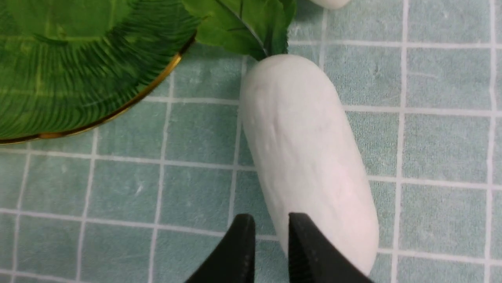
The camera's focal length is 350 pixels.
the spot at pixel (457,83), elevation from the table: 0.000 metres
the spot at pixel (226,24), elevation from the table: 0.033 metres
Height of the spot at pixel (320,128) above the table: 0.048 metres
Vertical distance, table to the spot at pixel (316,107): 0.047 metres
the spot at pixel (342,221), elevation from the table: 0.048 metres
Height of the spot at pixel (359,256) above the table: 0.041 metres
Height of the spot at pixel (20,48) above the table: 0.000 metres
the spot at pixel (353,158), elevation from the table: 0.040 metres
